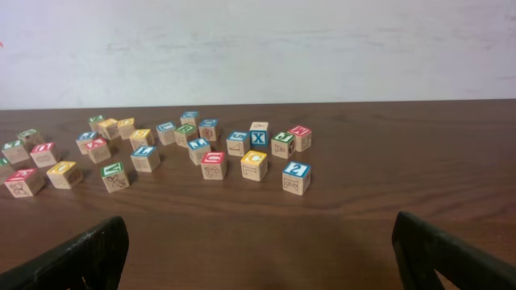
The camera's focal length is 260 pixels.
Prompt: Should the hand be moved left or right to match up with the red-lettered cube at (214, 164)?
A: left
B: right
Response: A: left

Prompt: Would you say the green block at (114, 168) is left or right of the gripper?
A: right
B: left
Response: B: left

Prompt: What advance is still needed to bring the fingertips level with the red-lettered cube at (214, 164)?
A: 32.1 in
B: 5.6 in
C: 10.1 in
D: 18.0 in
Response: C: 10.1 in

